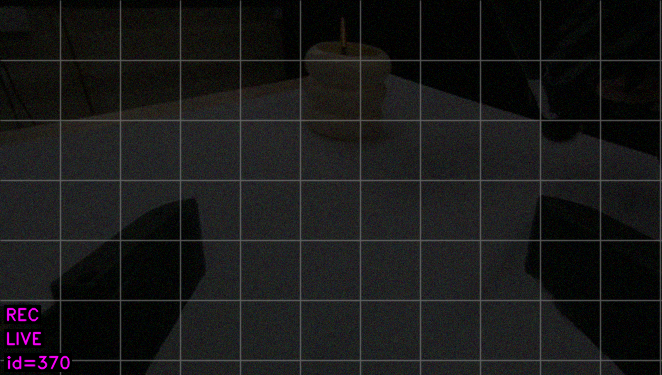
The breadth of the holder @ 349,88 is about 0.10 meters.
